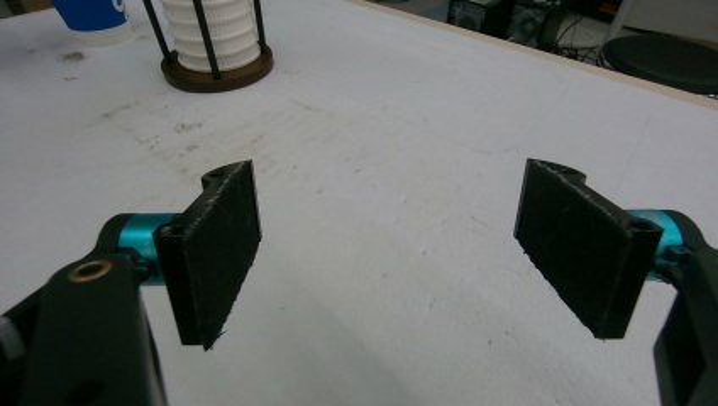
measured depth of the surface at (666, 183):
10in
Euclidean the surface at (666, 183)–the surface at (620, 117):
3in
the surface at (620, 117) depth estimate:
12in
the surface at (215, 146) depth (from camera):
11in
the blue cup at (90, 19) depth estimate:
15in
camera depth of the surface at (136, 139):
11in
